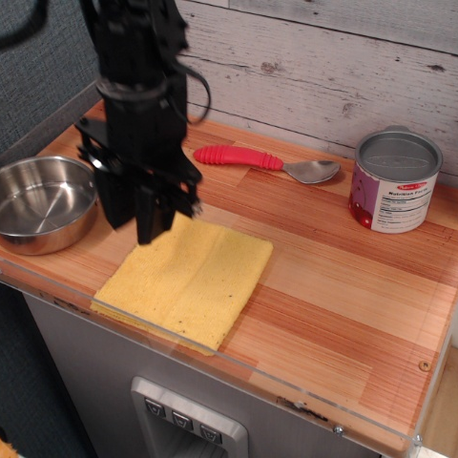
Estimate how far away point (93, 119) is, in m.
0.39
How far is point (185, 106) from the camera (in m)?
0.36
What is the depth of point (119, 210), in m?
0.40
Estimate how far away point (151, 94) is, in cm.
32.5
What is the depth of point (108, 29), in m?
0.31
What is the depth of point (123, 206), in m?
0.40
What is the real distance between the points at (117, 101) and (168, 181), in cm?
6.2
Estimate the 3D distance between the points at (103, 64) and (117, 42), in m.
0.02
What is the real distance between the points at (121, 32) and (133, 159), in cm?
7.7
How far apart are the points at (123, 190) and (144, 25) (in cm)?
12.3
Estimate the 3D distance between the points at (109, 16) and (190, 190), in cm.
10.7
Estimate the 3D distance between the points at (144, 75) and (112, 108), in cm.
3.4
